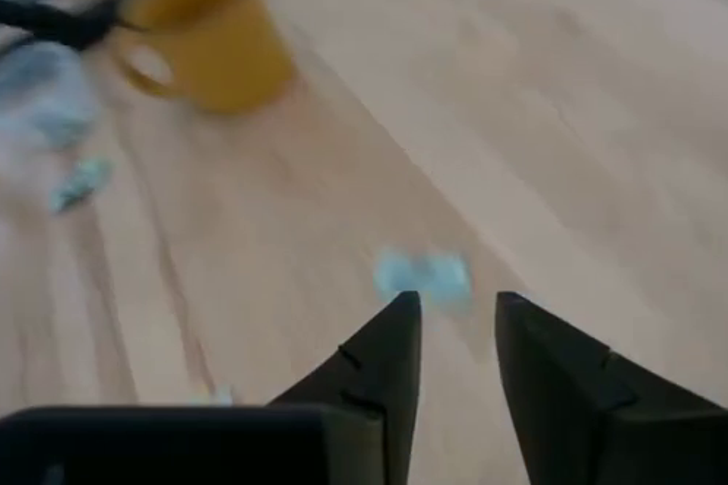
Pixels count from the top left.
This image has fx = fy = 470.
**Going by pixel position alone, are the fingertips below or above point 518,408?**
above

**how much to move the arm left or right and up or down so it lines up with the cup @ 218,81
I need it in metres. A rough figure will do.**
left by 0.17 and up by 0.03

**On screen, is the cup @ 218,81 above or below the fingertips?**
above

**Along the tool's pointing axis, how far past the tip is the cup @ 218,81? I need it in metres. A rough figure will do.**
0.31

